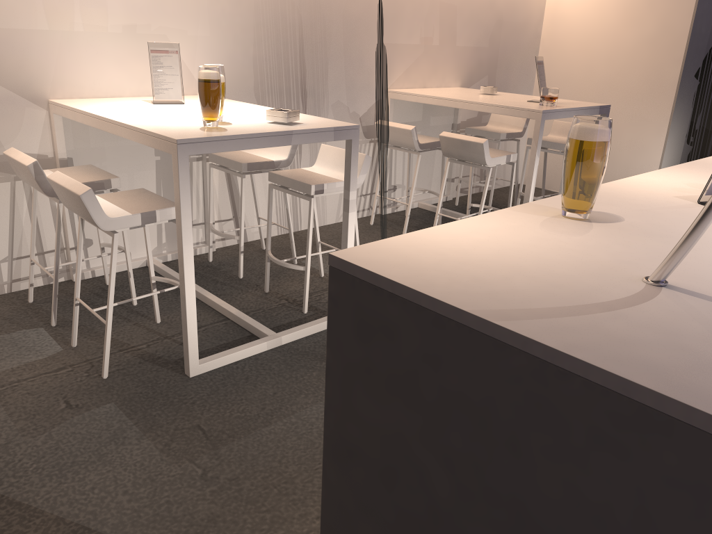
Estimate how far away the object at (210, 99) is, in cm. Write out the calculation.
Endpoints: (210, 65), (210, 126)
Physical size ≈ 27.5 cm
Size in pixels = 126 - 65 = 61 px
Focal length ≈ 620 px
Distance from the camera = focal length × physical size / size in pixels = 620 × 27.5 / 61 = 279.5 cm
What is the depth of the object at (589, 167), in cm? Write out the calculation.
Endpoints: (593, 115), (577, 218)
Physical size ≈ 25.9 cm
Size in pixels = √((593 - 577)² + (218 - 115)²) = 104 px
Distance from the camera = focal length × physical size / size in pixels = 620 × 25.9 / 104 = 154.4 cm
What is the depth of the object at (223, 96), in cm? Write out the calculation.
Endpoints: (208, 63), (222, 120)
Physical size ≈ 27.5 cm
Size in pixels = √((222 - 208)² + (120 - 63)²) = 59 px
Distance from the camera = focal length × physical size / size in pixels = 620 × 27.5 / 59 = 289.0 cm
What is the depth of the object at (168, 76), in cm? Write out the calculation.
Endpoints: (163, 42), (169, 103)
Physical size ≈ 35.1 cm
Size in pixels = √((169 - 163)² + (103 - 42)²) = 61 px
Distance from the camera = focal length × physical size / size in pixels = 620 × 35.1 / 61 = 356.8 cm
